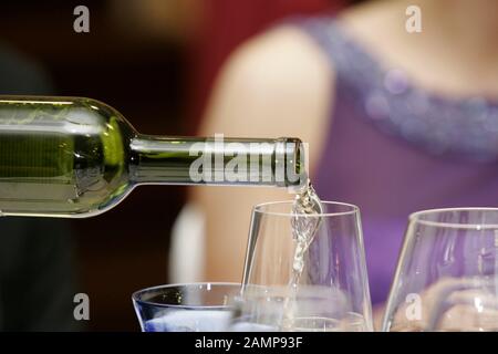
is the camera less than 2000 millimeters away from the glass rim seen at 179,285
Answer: yes
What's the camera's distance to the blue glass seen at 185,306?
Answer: About 808 millimeters from the camera.
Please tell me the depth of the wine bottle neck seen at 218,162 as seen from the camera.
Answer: Roughly 818 millimeters.
